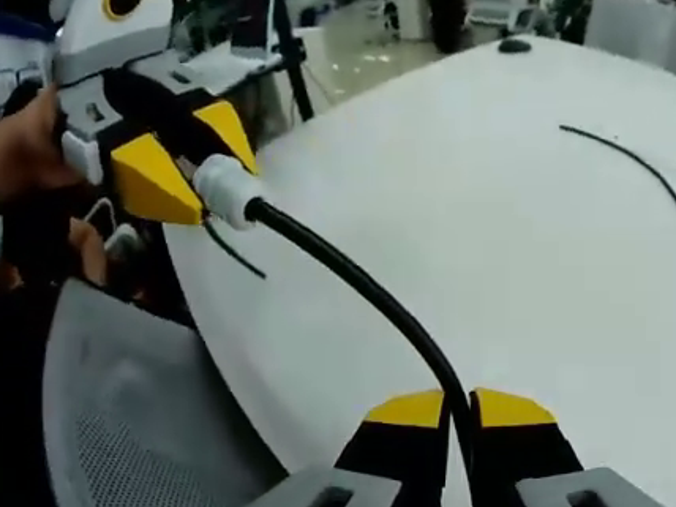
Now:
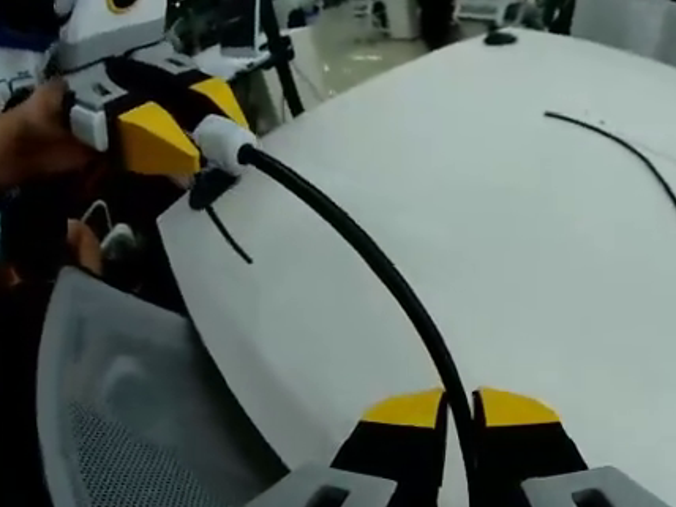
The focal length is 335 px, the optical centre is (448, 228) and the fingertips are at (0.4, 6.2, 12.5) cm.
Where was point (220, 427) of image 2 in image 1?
[224, 431]
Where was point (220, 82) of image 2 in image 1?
[226, 105]
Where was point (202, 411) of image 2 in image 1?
[207, 416]
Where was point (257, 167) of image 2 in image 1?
[264, 223]
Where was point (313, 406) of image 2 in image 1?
[310, 419]
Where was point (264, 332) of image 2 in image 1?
[273, 350]
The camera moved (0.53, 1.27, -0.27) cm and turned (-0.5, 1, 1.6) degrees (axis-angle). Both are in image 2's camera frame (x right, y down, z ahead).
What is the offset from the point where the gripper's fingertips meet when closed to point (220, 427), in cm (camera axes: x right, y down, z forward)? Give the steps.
In image 1: (224, 431)
Lens distortion: too large to triangulate
Depth by eye ≈ 20.0 cm
Right of the camera ≈ -19.7 cm
Down from the camera ≈ 17.1 cm
Offset = (right, down, depth) - fingertips = (-19.7, 17.1, 20.0) - (0.4, 6.2, 12.5) = (-20.1, 10.9, 7.5) cm
If I closed now, would that point be between the fingertips? no
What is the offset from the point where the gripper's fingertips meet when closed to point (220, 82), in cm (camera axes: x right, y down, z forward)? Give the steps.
In image 1: (226, 105)
Lens distortion: too large to triangulate
Depth by eye ≈ 13.1 cm
Right of the camera ≈ -11.8 cm
Down from the camera ≈ -7.6 cm
Offset = (right, down, depth) - fingertips = (-11.8, -7.6, 13.1) - (0.4, 6.2, 12.5) = (-12.2, -13.8, 0.6) cm
If I closed now, would that point be between the fingertips? no
